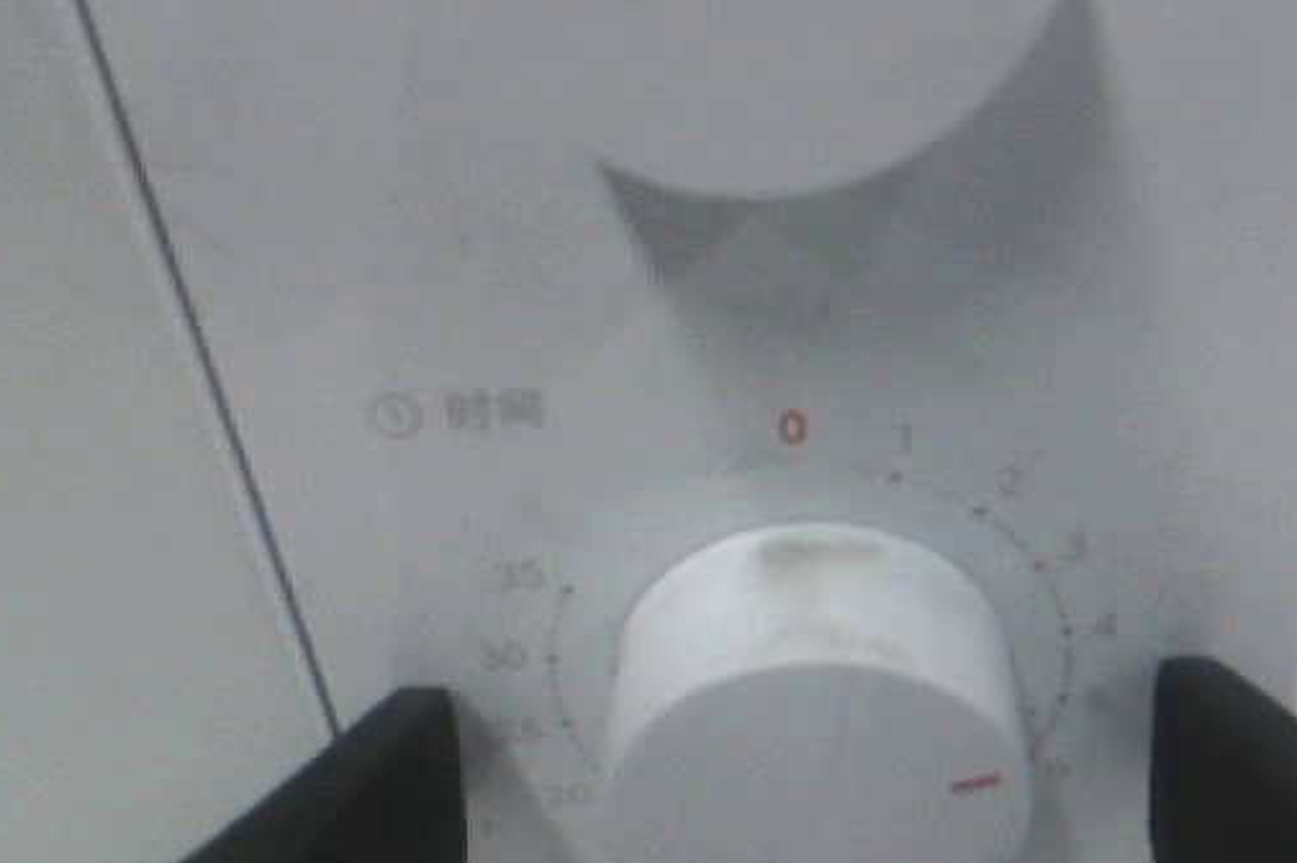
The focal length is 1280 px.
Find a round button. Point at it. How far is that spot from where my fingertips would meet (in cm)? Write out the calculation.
Where the fingertips would meet: at (842, 853), depth: about 11.6 cm
Round button: at (820, 764), depth: about 10.4 cm
Forward = object depth - fingertip depth = 10.4 - 11.6 = -1.2 cm
Right of the fingertips: about -0.2 cm
Down from the fingertips: about -1.1 cm
Total distance = sqrt(forward^2 + right^2 + down^2) = sqrt((-1.2)^2 + (-0.2)^2 + (-1.1)^2) = 1.6 cm
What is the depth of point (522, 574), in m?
0.114
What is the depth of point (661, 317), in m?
0.101
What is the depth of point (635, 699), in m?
0.106
